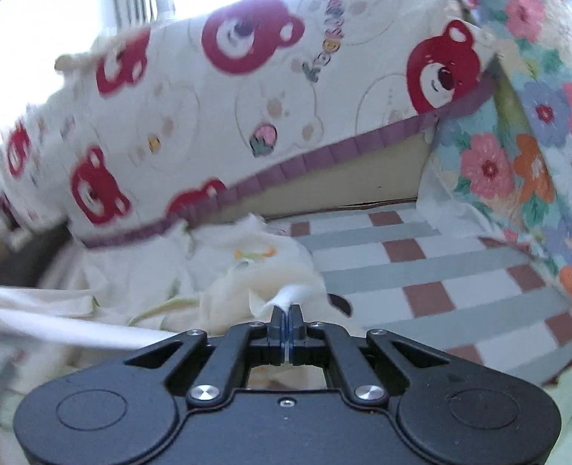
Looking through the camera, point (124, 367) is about 0.06 meters away.
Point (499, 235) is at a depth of 0.42 meters.
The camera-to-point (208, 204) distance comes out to 0.69 meters.
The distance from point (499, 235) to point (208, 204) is 0.67 meters.
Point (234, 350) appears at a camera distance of 0.07 meters.
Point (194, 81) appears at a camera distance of 0.56 meters.
